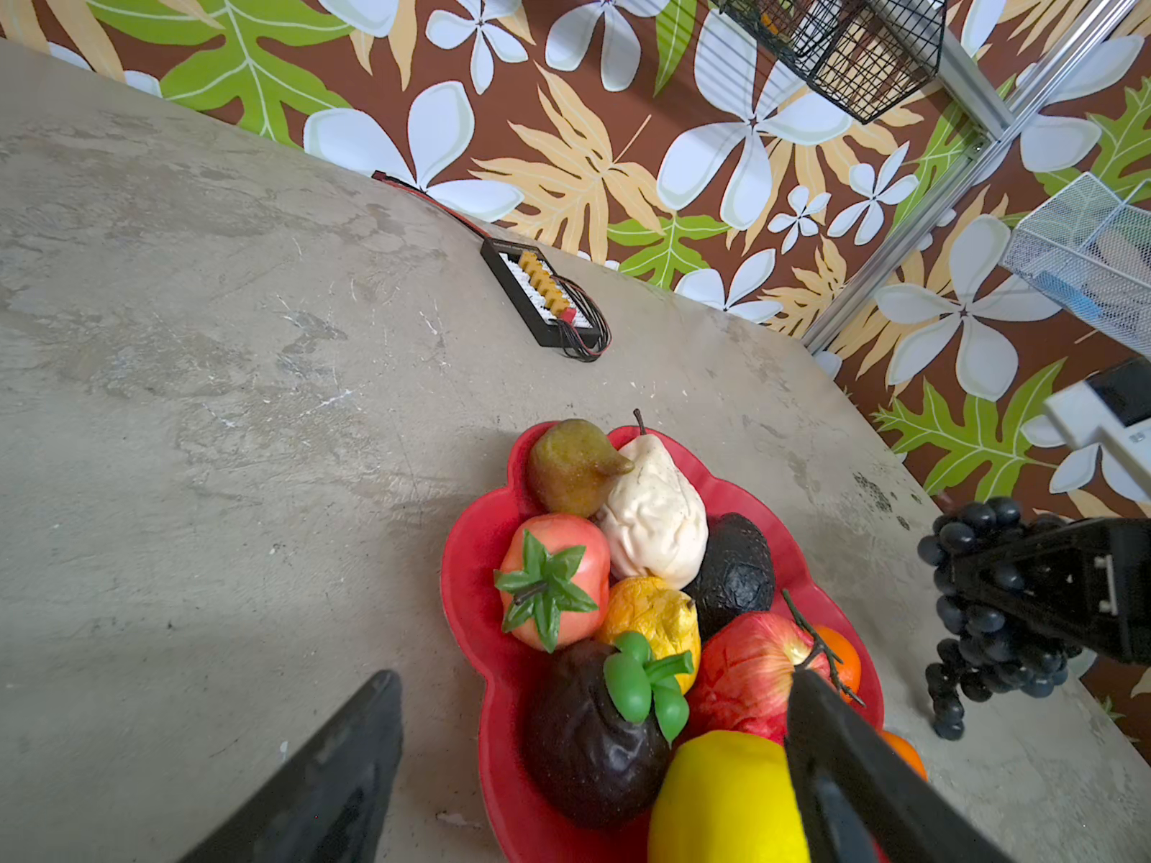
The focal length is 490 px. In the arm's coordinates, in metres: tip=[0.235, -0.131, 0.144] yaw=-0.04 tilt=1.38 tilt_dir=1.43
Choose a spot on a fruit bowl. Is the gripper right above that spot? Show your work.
Fruit bowl: pixel (538, 837)
Where the gripper would land: below the picture
Gap right in the picture ~ 0.033 m
Gap up in the picture ~ 0.004 m
Picture right, in the arm's axes = (cos(yaw), sin(yaw)) = (cos(-0.04), sin(-0.04)) = (0.999, -0.040)
Picture up, in the arm's axes = (-sin(yaw), cos(yaw)) = (0.040, 0.999)
Move = gap right * picture right + gap up * picture up = 0.033 * (0.999, -0.040) + 0.004 * (0.040, 0.999) = (0.033, 0.003) m
Target = tip + move = (0.235, -0.131) + (0.033, 0.003) = (0.268, -0.128) m
Length of the move = sqrt(0.033**2 + 0.003**2) = 0.033 m
Lined up (within 0.02 m)? 0.033 >= 0.02, so no
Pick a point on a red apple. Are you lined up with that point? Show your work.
Red apple: pixel (739, 696)
Where the gripper would land: below the picture
Gap right in the picture ~ 0.120 m
Gap up in the picture ~ 0.059 m
Picture right, in the arm's axes = (cos(yaw), sin(yaw)) = (cos(-0.04), sin(-0.04)) = (0.999, -0.040)
Picture up, in the arm's axes = (-sin(yaw), cos(yaw)) = (0.040, 0.999)
Move = gap right * picture right + gap up * picture up = 0.120 * (0.999, -0.040) + 0.059 * (0.040, 0.999) = (0.122, 0.054) m
Target = tip + move = (0.235, -0.131) + (0.122, 0.054) = (0.357, -0.077) m
Length of the move = sqrt(0.122**2 + 0.054**2) = 0.133 m
Lined up (within 0.02 m)? 0.133 >= 0.02, so no
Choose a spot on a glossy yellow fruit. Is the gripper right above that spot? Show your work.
Glossy yellow fruit: pixel (649, 609)
Where the gripper would land: below the picture
Gap right in the picture ~ 0.076 m
Gap up in the picture ~ 0.087 m
Picture right, in the arm's axes = (cos(yaw), sin(yaw)) = (cos(-0.04), sin(-0.04)) = (0.999, -0.040)
Picture up, in the arm's axes = (-sin(yaw), cos(yaw)) = (0.040, 0.999)
Move = gap right * picture right + gap up * picture up = 0.076 * (0.999, -0.040) + 0.087 * (0.040, 0.999) = (0.079, 0.084) m
Target = tip + move = (0.235, -0.131) + (0.079, 0.084) = (0.314, -0.047) m
Length of the move = sqrt(0.079**2 + 0.084**2) = 0.115 m
Lined up (within 0.02 m)? 0.115 >= 0.02, so no
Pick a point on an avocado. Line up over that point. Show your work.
Avocado: pixel (730, 588)
Where the gripper would land: below the picture
Gap right in the picture ~ 0.138 m
Gap up in the picture ~ 0.122 m
Picture right, in the arm's axes = (cos(yaw), sin(yaw)) = (cos(-0.04), sin(-0.04)) = (0.999, -0.040)
Picture up, in the arm's axes = (-sin(yaw), cos(yaw)) = (0.040, 0.999)
Move = gap right * picture right + gap up * picture up = 0.138 * (0.999, -0.040) + 0.122 * (0.040, 0.999) = (0.143, 0.116) m
Target = tip + move = (0.235, -0.131) + (0.143, 0.116) = (0.378, -0.015) m
Length of the move = sqrt(0.143**2 + 0.116**2) = 0.184 m
Already lined up (within 0.02 m)? 0.184 >= 0.02, so no
